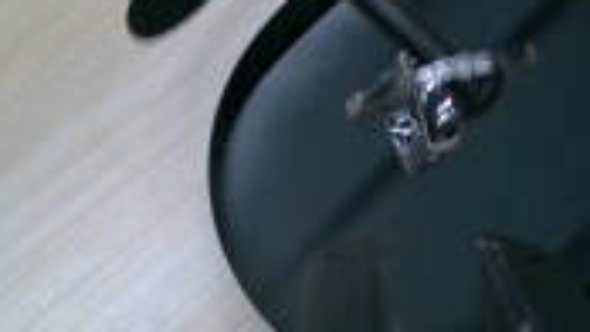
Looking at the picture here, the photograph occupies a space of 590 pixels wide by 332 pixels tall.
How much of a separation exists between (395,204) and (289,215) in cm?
4.0

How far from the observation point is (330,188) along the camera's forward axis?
0.278m

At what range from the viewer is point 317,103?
11.15 inches

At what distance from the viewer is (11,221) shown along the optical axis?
279mm

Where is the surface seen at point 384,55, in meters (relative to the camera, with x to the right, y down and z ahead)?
(0.035, -0.042, 0.287)

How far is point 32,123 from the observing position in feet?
0.933

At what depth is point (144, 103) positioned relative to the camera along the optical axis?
286 millimetres

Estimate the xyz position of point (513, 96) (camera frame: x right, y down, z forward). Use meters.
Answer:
(0.086, -0.027, 0.285)

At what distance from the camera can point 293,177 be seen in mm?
279

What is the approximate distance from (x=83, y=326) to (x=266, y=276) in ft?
0.228

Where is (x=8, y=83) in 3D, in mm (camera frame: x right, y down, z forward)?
(-106, -30, 287)

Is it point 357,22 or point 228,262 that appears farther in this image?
point 357,22

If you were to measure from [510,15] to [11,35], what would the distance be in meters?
0.190

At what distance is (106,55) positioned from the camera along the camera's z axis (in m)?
0.289

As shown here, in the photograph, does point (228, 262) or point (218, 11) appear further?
point (218, 11)

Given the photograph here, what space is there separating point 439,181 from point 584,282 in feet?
0.223

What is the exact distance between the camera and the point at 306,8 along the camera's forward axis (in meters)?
0.287

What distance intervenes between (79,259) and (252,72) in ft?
0.310

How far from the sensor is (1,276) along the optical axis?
27.5 cm

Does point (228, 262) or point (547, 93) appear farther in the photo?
point (547, 93)

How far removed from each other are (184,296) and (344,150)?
8.1cm
